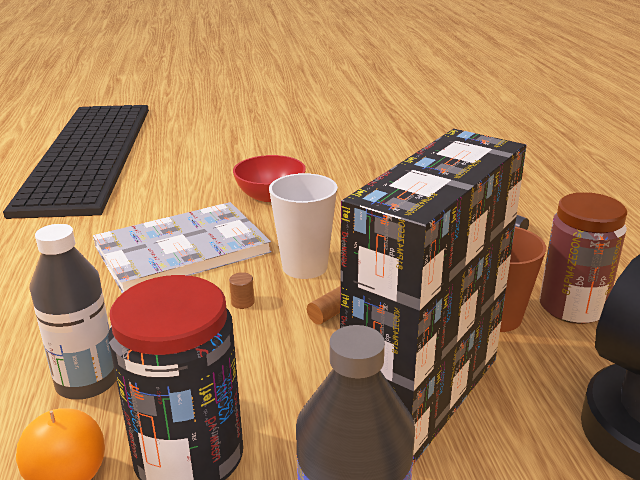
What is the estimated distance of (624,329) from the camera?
0.528 m

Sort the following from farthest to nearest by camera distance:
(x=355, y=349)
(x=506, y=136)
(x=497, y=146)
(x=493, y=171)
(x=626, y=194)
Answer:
(x=506, y=136) → (x=626, y=194) → (x=497, y=146) → (x=493, y=171) → (x=355, y=349)

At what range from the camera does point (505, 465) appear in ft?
1.860

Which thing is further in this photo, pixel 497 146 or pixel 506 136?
pixel 506 136

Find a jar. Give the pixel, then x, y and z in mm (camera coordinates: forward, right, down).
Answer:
[177,378], at (481, -98, 95)

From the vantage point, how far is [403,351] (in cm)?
50.9

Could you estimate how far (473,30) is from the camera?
1896 millimetres

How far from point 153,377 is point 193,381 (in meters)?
0.027

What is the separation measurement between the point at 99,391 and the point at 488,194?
0.389 metres

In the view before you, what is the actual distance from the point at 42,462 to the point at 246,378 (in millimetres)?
203

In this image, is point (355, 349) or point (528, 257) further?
point (528, 257)

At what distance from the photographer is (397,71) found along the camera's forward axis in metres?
1.558

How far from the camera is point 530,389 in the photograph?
64.6 cm

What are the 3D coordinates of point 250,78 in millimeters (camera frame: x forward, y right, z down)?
(1521, -151, -350)

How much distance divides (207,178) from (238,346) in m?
0.420

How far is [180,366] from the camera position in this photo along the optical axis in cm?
47.7

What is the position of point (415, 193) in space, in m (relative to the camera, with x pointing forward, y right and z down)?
(0.493, 0.067, -0.033)

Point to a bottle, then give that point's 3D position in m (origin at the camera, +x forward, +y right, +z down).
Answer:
[71,316], at (0.596, -0.211, 0.065)

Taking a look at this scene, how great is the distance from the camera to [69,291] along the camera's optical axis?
23.14 inches
